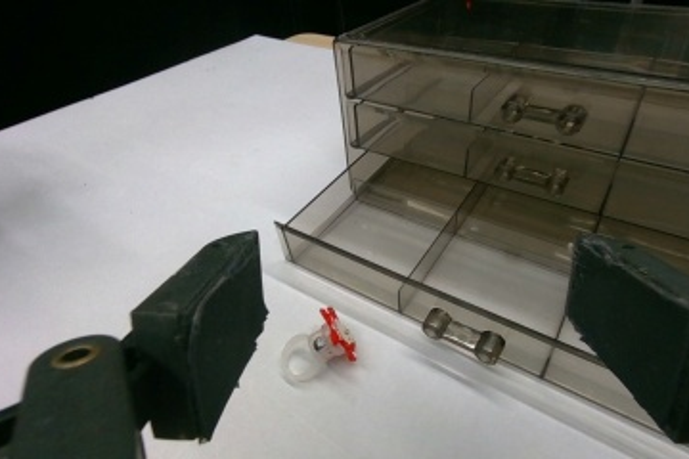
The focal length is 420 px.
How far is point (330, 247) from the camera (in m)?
0.21
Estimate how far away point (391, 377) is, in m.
0.19
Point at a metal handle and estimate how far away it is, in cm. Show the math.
Location: (485, 343)
Opposite edges: (427, 318), (500, 353)
Size in pixels = sqrt((500 - 427)^2 + (353 - 318)^2) = 81 px
True size: about 3.3 cm
Depth = focal length * true size / size in pixels = 420 * 3.3 / 81 = 17.1 cm
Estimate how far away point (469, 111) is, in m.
0.21
